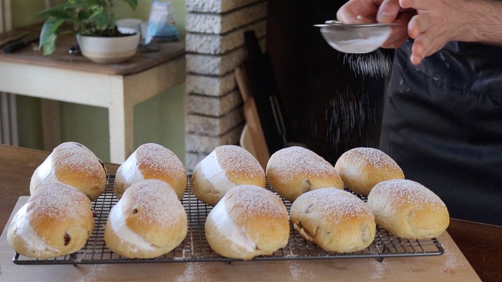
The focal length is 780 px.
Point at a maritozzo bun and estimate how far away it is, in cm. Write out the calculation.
Position in the image: (52, 222)
Edges: (11, 246), (90, 201)
Apparent size = √((90 − 11)² + (246 − 201)²) = 91 px
True size ≈ 8.7 cm
Distance from the camera = focal length × true size / apparent size = 780 × 8.7 / 91 = 74.6 cm
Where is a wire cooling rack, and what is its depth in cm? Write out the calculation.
Position in the image: (205, 252)
Edges: (15, 252), (443, 250)
Apparent size = √((443 − 15)² + (252 − 250)²) = 428 px
True size ≈ 43.3 cm
Distance from the camera = focal length × true size / apparent size = 780 × 43.3 / 428 = 78.9 cm
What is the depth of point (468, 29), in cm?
93.7
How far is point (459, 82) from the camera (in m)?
1.017
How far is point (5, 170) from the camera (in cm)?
94.3
